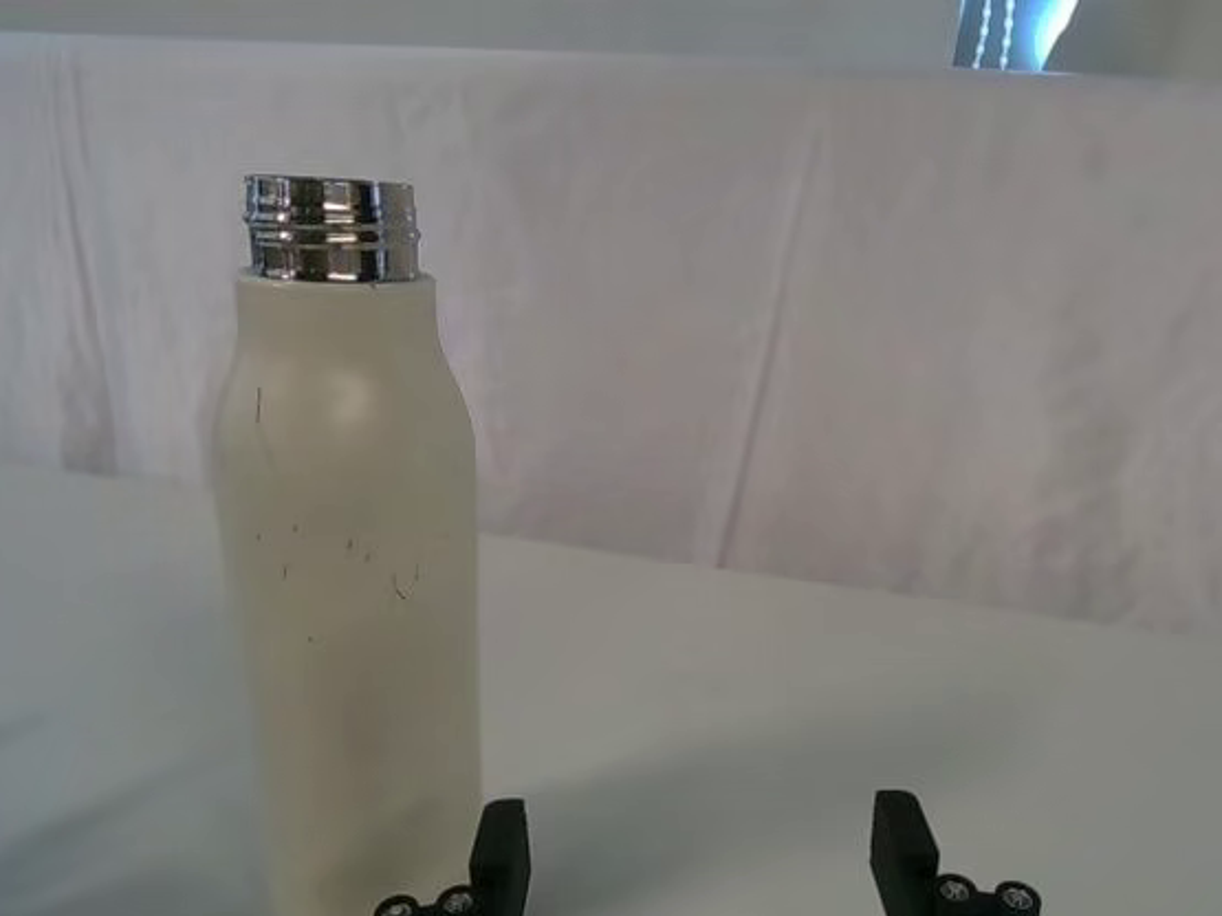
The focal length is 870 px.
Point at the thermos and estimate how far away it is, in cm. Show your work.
Location: (348, 573)
Opposite edges: (228, 577), (476, 566)
Size in the image = sqrt((476 - 228)^2 + (577 - 566)^2) = 248 px
Physical size: about 6.2 cm
Depth = focal length * physical size / size in the image = 870 * 6.2 / 248 = 21.8 cm
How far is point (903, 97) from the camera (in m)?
0.50
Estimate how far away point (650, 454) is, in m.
0.60
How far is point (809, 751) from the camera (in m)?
0.39
